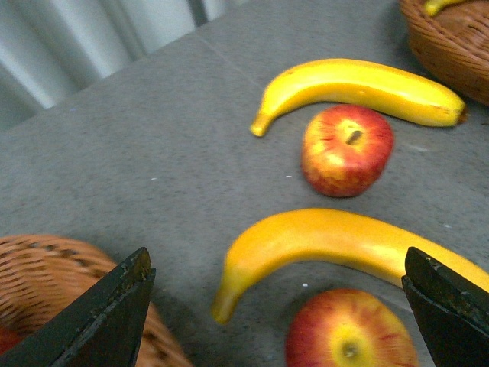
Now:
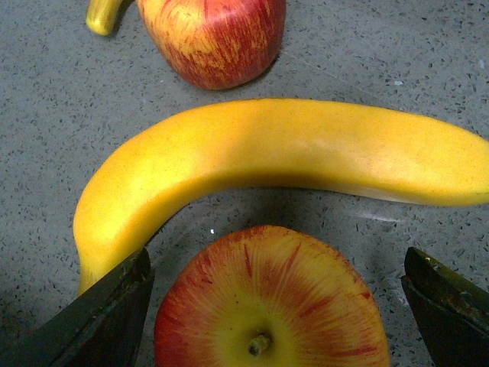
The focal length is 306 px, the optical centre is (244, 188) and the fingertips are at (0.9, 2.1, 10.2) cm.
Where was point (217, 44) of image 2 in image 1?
[345, 178]
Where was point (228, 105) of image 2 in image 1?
[343, 213]
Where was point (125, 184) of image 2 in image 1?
[271, 239]
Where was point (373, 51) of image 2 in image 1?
[435, 200]
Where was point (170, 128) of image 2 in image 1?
[307, 216]
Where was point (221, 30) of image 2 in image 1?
[352, 173]
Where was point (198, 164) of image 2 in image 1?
[318, 242]
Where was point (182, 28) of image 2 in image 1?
[329, 165]
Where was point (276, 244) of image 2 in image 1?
[369, 301]
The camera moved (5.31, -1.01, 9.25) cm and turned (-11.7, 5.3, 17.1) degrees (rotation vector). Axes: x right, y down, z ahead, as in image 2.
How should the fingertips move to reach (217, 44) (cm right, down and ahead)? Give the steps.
Match in image 1: (345, 178)
Lens distortion: small
Corrected for the turn = (345, 178) rotated by (11.7, -5.3, -17.1) degrees = (301, 90)
Parallax in x = 301 - 217 = 84 px
Pixels from centre = 301 - 244 = 57 px
Depth = (focal length * move right - pixels from centre * move ahead) / parallax = (306 * 5.31 - 57 * 9.25) / 84 = (1624.86 - 527.25) / 84 = 1097.61 / 84 = 13.1 cm
Right of the camera = (x - centre x) * depth / focal length = (217 - 244) * 13.1 / 306 = -1.2 cm
Down from the camera = (y - centre y) * depth / focal length = (44 - 188) * 13.1 / 306 = -6.2 cm
From the fingertips = (right, down, depth) - fingertips = (-1.2, -6.2, 13.1) - (0.9, 2.1, 10.2) = (-2.1, -8.3, 2.9) cm
Is that point where the fingertips would close? no
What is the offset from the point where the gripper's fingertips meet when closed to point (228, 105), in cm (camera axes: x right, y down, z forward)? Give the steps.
Match in image 1: (343, 213)
Lens distortion: small
Corrected for the turn = (343, 213) rotated by (11.7, -5.3, -17.1) degrees = (308, 125)
Parallax in x = 308 - 228 = 80 px
Pixels from centre = 308 - 244 = 64 px
Depth = (focal length * move right - pixels from centre * move ahead) / parallax = (306 * 5.31 - 64 * 9.25) / 80 = (1624.86 - 592) / 80 = 1032.86 / 80 = 12.9 cm
Right of the camera = (x - centre x) * depth / focal length = (228 - 244) * 12.9 / 306 = -0.7 cm
Down from the camera = (y - centre y) * depth / focal length = (105 - 188) * 12.9 / 306 = -3.5 cm
From the fingertips = (right, down, depth) - fingertips = (-0.7, -3.5, 12.9) - (0.9, 2.1, 10.2) = (-1.6, -5.6, 2.7) cm
Is that point where the fingertips would close? no
